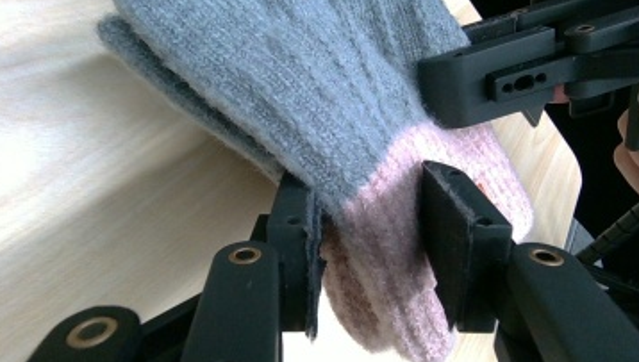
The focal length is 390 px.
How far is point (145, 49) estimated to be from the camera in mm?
83

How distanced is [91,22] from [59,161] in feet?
0.18

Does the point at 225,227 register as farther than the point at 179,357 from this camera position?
Yes

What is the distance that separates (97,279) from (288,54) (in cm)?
9.2

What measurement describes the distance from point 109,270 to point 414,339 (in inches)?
3.76

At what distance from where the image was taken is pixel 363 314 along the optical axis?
0.10m

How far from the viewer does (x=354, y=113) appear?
0.09 meters

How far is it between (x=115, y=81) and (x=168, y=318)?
11.1 centimetres

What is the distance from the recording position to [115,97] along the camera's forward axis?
0.467 ft

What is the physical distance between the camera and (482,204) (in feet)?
0.25

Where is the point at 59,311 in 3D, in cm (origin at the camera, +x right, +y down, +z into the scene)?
(-7.5, 3.8, 11.6)

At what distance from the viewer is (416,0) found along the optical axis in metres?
0.12

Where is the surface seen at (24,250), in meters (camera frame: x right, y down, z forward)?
(-0.085, 0.020, 0.116)

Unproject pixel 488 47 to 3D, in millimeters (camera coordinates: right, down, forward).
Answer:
(48, -38, 107)

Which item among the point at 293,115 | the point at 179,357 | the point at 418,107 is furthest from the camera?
the point at 418,107

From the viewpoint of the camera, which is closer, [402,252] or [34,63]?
[402,252]

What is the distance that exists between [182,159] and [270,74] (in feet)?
0.24

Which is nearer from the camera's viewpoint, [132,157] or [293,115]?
[293,115]

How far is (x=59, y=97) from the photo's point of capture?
0.13 metres

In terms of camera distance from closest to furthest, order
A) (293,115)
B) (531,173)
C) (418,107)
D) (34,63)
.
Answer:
(293,115) < (418,107) < (34,63) < (531,173)

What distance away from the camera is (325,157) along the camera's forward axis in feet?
0.29

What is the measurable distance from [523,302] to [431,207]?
34 mm

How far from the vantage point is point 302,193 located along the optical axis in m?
0.09
